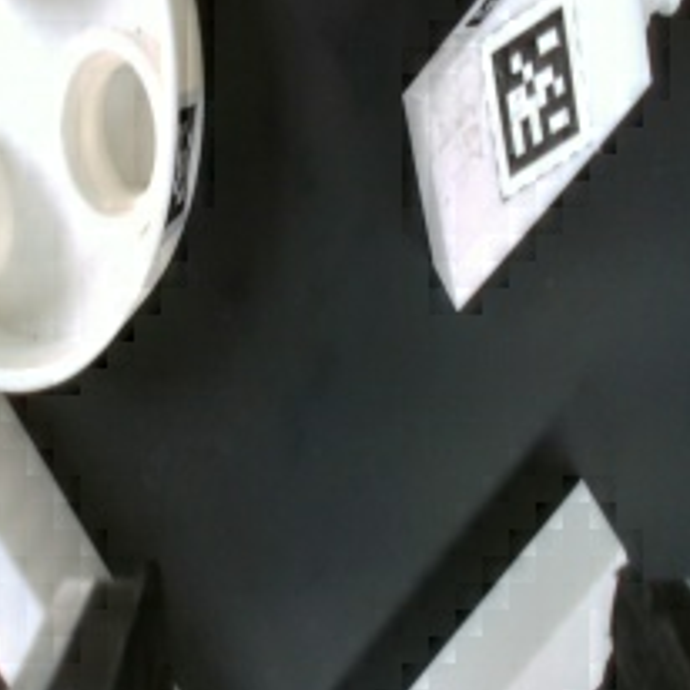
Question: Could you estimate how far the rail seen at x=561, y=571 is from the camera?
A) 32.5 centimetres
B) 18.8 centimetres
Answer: B) 18.8 centimetres

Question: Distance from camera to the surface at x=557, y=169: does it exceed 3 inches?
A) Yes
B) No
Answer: A) Yes

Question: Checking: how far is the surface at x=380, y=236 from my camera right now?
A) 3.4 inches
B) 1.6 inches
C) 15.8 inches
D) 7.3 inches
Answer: D) 7.3 inches

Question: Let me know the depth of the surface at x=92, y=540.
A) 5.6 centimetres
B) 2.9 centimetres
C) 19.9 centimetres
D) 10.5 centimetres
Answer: C) 19.9 centimetres

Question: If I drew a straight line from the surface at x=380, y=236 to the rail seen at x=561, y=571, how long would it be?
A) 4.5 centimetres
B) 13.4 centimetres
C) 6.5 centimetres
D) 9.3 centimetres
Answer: D) 9.3 centimetres

